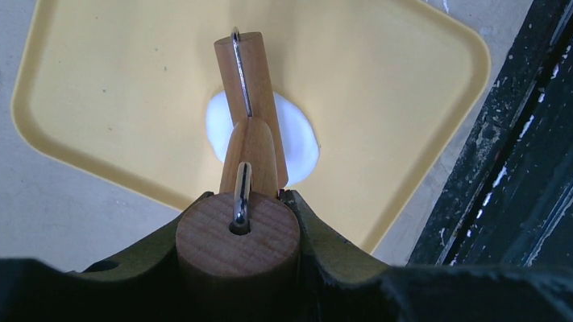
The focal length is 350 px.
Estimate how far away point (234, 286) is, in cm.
7.6
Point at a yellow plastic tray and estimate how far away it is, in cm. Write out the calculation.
Pixel: (125, 39)
Edge pixels: (29, 33), (455, 131)
Span in pixels = √((455 − 29)² + (131 − 33)²) = 437 px
True span ≈ 32.8 cm
Depth = focal length × true span / span in pixels = 350 × 32.8 / 437 = 26.3 cm
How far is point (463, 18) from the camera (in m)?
0.248
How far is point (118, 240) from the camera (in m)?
0.303
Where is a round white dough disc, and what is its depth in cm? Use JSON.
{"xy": [298, 139], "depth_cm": 26.6}
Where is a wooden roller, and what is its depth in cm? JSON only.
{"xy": [261, 87], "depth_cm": 20.3}
